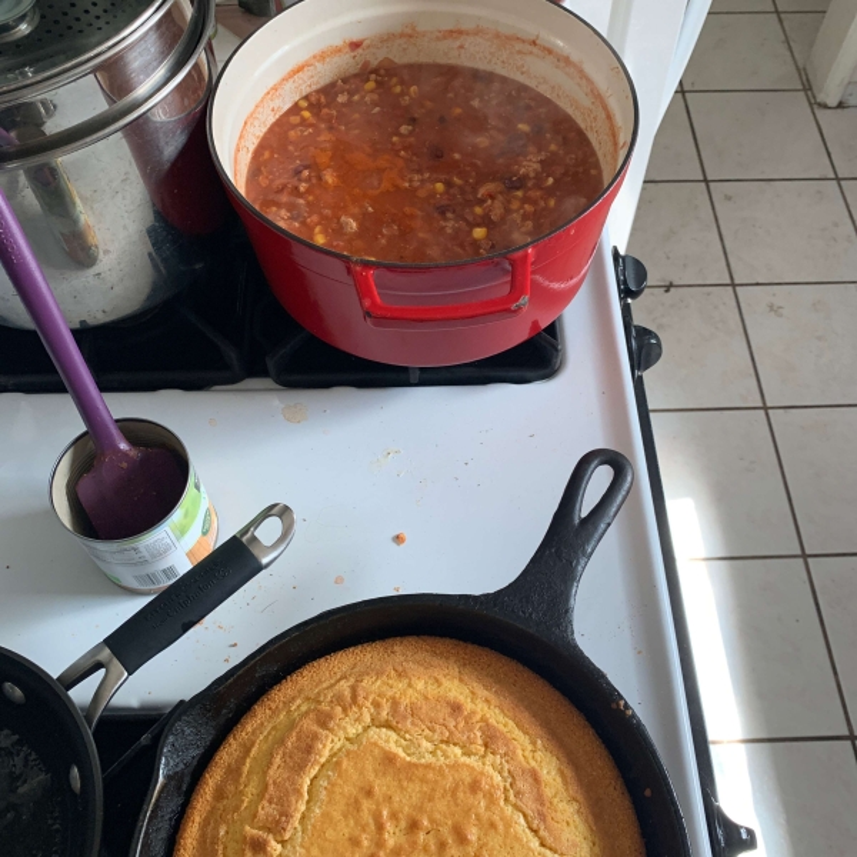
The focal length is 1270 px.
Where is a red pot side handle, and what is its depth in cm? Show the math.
Pixel: (447, 310)
Edge pixels: (360, 303), (529, 292)
Size in the image = √((529 − 360)² + (303 − 292)²) = 169 px
Real size ≈ 9.7 cm
Depth = focal length × real size ÷ size in the image = 1270 × 9.7 ÷ 169 = 72.9 cm
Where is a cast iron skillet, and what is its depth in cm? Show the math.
Pixel: (457, 617)
Edge pixels: (162, 737), (573, 639)
Size in the image = √((573 − 162)² + (737 − 639)²) = 423 px
Real size ≈ 22.4 cm
Depth = focal length × real size ÷ size in the image = 1270 × 22.4 ÷ 423 = 67.3 cm
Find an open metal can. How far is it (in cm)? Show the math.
Pixel: (156, 542)
Edge pixels: (66, 447), (192, 566)
Size in the image = √((192 − 66)² + (566 − 447)²) = 173 px
Real size ≈ 9.9 cm
Depth = focal length × real size ÷ size in the image = 1270 × 9.9 ÷ 173 = 72.7 cm
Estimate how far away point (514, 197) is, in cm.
83.1
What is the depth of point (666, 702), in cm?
71.8
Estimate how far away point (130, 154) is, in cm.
73.6
